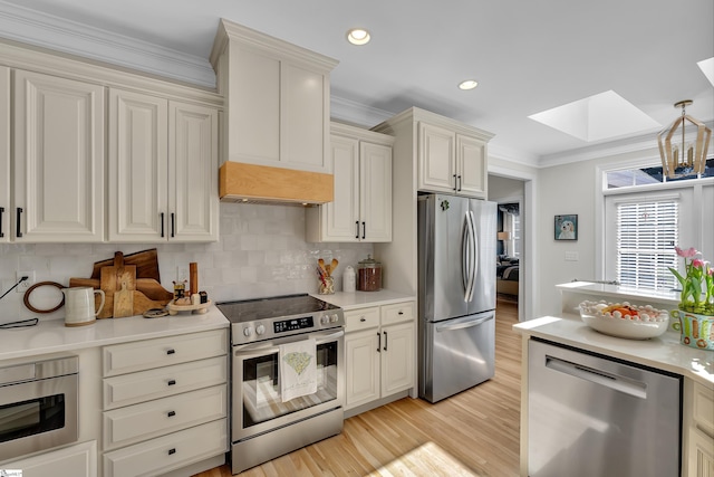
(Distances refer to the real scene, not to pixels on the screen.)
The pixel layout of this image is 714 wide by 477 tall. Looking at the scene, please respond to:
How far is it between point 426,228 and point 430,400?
57.8 inches

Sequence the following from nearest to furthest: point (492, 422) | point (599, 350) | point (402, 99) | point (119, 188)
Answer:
point (599, 350), point (119, 188), point (492, 422), point (402, 99)

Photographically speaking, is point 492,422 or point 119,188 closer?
point 119,188

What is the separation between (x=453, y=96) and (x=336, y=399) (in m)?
2.75

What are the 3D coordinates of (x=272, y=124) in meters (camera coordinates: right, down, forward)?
(-0.57, -0.78, 2.21)

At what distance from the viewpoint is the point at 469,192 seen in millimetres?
3246

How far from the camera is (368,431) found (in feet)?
7.73

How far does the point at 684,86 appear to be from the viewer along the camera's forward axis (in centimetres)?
275

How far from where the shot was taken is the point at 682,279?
1.63 m

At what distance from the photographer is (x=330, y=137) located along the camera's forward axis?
2.69 meters

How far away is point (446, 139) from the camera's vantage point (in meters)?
3.04

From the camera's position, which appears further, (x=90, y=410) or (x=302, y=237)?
(x=302, y=237)

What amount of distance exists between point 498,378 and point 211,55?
379 cm

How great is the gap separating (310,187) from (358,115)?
1.24m

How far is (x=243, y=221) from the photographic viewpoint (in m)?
2.61

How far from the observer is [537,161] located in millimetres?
5062

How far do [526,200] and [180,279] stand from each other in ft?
16.1

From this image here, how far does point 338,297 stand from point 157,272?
1353 millimetres

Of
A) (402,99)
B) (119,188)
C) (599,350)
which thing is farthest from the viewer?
(402,99)

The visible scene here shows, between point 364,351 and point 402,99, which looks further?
point 402,99

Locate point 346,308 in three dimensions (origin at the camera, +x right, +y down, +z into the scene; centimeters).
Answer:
(-8, 52, 241)

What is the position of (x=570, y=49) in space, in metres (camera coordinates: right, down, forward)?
(1.46, -1.29, 2.21)

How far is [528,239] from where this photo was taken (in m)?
5.05
